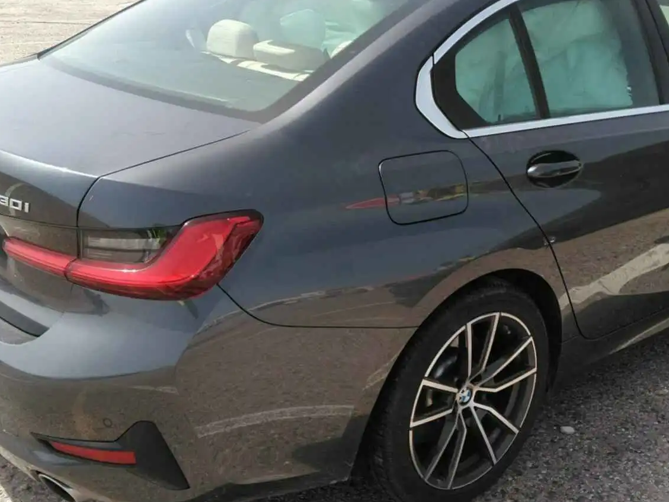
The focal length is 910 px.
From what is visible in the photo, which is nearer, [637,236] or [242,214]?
[242,214]

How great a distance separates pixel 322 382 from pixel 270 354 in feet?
0.64

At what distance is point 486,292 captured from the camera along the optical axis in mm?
2722

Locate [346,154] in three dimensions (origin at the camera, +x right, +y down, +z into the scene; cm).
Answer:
(3, -25, 243)

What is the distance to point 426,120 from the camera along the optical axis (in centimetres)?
262

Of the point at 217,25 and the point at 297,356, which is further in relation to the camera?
the point at 217,25

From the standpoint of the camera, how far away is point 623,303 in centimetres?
329

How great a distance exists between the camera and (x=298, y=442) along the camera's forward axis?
2.47 m

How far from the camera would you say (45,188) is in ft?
7.40

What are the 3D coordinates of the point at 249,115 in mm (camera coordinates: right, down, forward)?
(-229, -369, 2513)

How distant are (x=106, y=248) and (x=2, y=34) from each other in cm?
1102

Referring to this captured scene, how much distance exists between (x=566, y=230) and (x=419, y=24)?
0.81m

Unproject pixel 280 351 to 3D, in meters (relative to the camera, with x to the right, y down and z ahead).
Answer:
(-0.13, 0.25, 2.31)

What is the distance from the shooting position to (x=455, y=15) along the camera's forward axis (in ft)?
9.18

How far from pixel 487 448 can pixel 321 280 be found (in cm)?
98

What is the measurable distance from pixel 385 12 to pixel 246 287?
109 cm

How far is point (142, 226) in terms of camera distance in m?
2.16

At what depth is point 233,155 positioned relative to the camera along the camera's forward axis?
2.31 m

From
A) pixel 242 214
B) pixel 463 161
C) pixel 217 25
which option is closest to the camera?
pixel 242 214

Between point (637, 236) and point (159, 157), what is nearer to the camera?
point (159, 157)

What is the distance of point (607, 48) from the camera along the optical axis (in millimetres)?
3264

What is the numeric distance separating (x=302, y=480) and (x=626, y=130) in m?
1.66

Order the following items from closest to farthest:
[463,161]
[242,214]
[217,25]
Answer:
[242,214]
[463,161]
[217,25]
